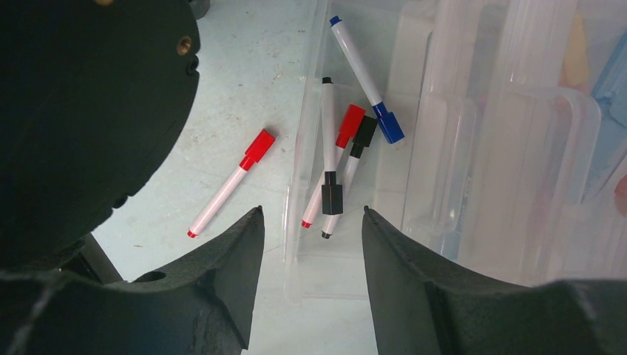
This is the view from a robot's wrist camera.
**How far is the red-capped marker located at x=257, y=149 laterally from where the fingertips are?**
1.7 inches to the left

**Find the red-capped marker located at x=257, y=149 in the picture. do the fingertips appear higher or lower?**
Lower

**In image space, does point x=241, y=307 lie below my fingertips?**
Yes

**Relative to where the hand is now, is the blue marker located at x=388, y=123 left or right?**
Right

